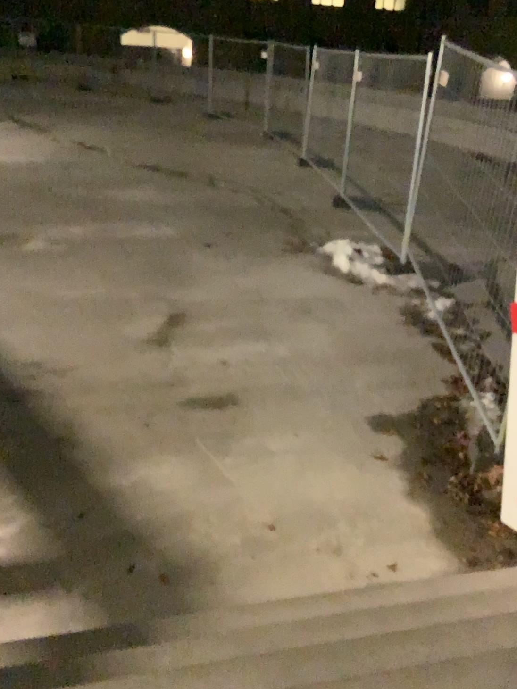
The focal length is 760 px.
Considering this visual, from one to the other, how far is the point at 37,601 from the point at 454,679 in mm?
1794

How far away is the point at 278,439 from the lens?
443 cm

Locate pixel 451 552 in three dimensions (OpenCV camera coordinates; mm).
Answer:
(902, 973, 3532)

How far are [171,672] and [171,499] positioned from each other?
158 cm

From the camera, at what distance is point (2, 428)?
168 inches

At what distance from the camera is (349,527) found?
145 inches

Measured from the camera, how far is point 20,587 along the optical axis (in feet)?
10.3

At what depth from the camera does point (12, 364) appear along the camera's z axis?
16.4ft

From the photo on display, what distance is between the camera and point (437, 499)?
3.95 m

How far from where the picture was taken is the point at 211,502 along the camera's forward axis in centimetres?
382

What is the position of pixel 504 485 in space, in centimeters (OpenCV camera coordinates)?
(120, 69, 370)

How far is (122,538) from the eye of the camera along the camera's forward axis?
3.51m

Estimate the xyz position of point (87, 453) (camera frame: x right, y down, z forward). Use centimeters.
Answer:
(-93, 59, 413)

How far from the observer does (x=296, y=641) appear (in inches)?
96.6
